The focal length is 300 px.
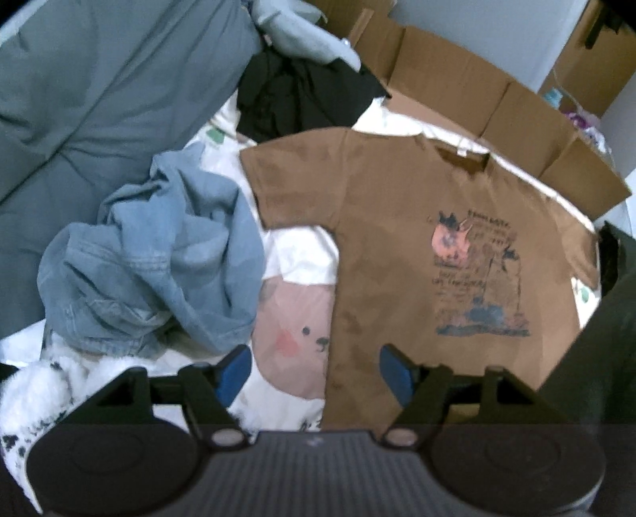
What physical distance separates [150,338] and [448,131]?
719 mm

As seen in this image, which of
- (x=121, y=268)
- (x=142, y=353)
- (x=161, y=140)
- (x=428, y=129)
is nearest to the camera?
(x=121, y=268)

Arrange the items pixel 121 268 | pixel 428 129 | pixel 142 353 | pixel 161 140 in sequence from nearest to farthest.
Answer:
pixel 121 268
pixel 142 353
pixel 161 140
pixel 428 129

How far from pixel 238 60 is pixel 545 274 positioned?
71.2 centimetres

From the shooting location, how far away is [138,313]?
25.1 cm

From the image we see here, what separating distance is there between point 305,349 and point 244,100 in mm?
445

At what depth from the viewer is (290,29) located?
0.442 meters

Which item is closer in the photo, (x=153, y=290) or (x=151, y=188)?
(x=153, y=290)

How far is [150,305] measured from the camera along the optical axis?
0.836 ft

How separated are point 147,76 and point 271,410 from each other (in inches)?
20.01

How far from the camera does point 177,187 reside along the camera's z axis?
38.3cm

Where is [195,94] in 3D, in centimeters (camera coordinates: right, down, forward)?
(-21.5, -29.5, 44.1)

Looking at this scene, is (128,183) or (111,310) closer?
(111,310)

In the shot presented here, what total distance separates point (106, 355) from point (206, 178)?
27.8cm

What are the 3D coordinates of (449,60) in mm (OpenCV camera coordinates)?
(318, -486, 559)

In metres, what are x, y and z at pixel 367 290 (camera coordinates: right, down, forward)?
(0.069, 0.045, 0.413)

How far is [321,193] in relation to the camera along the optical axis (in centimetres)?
46.5

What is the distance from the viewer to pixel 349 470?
0.151ft

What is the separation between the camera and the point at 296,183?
46.6cm

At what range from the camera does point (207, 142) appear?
50.8cm

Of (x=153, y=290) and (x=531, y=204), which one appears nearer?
(x=153, y=290)

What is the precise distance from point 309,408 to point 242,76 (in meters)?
0.573

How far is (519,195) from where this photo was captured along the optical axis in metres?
0.552
